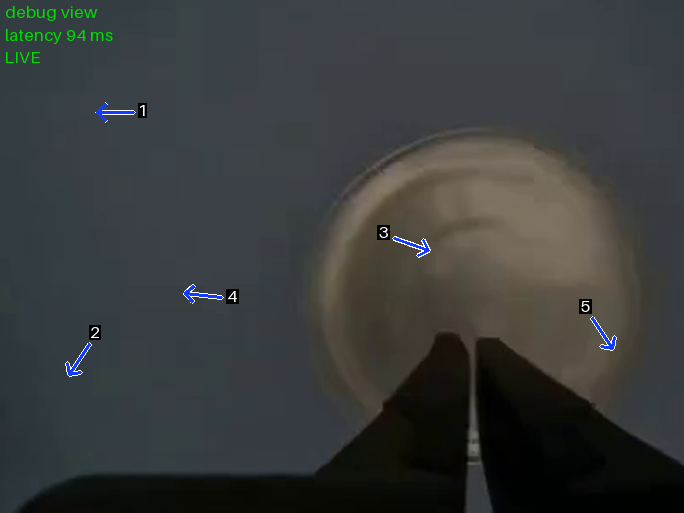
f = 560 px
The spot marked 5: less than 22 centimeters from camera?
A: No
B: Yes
B: Yes
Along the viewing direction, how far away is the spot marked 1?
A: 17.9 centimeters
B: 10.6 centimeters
A: 17.9 centimeters
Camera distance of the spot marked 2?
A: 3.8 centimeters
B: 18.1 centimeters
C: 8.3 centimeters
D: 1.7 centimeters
B: 18.1 centimeters
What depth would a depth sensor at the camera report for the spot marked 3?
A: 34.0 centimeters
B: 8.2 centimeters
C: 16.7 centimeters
C: 16.7 centimeters
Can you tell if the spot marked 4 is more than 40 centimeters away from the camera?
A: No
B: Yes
A: No
